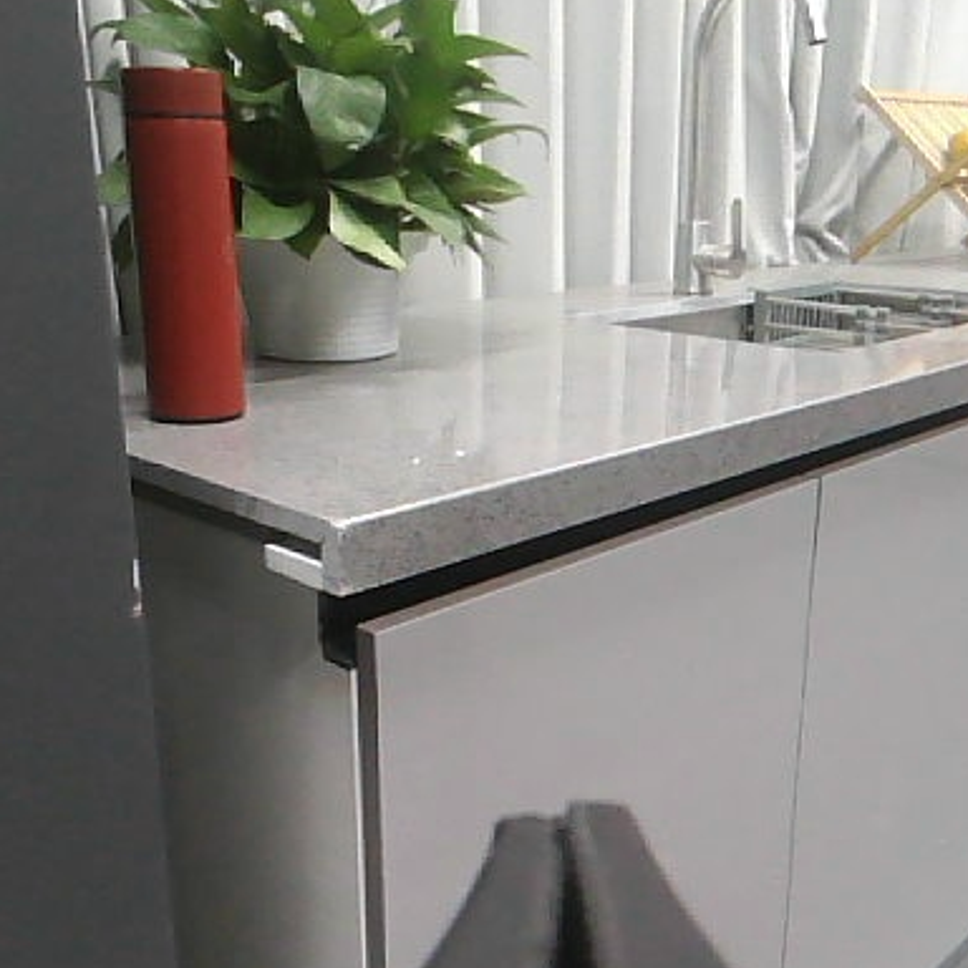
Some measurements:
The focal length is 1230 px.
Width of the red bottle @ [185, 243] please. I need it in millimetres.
roughly 64 mm
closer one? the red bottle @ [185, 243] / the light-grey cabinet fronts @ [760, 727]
the red bottle
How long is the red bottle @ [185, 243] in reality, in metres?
roughly 0.234 m
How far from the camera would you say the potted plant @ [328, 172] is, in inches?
roughly 39.7 in
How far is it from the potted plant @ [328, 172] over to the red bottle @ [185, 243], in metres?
roughly 0.214 m
